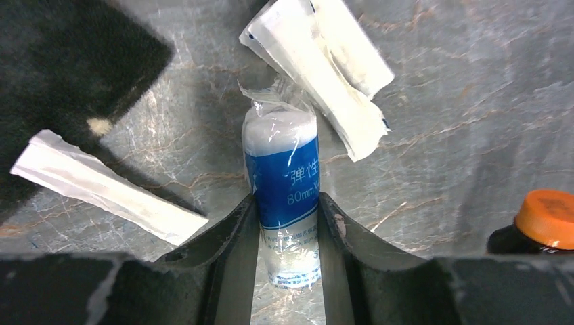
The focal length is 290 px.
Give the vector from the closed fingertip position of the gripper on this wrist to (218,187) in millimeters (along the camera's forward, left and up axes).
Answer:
(6, 37, 6)

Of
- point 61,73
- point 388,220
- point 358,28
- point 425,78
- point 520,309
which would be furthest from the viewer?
point 388,220

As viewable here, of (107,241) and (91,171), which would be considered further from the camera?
(107,241)

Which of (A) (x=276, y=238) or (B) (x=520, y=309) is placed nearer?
(B) (x=520, y=309)

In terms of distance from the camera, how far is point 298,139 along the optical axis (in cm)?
11.7

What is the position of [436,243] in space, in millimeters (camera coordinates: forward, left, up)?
(212, -106, -58)

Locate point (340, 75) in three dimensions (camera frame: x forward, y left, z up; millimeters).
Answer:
(142, -24, 43)

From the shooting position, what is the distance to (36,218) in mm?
139

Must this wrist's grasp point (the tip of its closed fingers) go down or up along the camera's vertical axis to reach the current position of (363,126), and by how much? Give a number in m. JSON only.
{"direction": "up", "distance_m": 0.037}

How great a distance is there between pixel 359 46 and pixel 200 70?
0.07 meters

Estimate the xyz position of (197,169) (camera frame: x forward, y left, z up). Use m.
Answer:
(0.149, 0.048, -0.003)

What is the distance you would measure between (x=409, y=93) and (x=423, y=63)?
16 millimetres

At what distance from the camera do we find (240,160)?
0.15 meters

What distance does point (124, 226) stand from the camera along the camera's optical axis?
151mm

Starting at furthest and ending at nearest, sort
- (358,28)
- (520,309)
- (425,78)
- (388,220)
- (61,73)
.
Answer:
(388,220)
(425,78)
(358,28)
(61,73)
(520,309)

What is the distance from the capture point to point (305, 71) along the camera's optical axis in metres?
0.13

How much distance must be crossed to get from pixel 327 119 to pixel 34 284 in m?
0.13

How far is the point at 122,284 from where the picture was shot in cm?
3.2

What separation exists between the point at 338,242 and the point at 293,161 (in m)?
0.04

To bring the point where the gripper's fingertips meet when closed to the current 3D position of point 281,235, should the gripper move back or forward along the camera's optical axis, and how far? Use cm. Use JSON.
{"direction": "back", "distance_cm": 1.8}

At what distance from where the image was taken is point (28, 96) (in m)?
0.11

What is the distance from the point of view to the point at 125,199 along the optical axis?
0.441 feet

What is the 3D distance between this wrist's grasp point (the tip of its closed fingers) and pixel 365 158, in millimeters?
54

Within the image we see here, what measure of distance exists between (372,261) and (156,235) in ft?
0.43

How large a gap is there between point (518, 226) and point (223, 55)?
172 mm

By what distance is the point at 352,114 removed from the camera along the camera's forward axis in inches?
5.70

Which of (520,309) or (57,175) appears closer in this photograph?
(520,309)
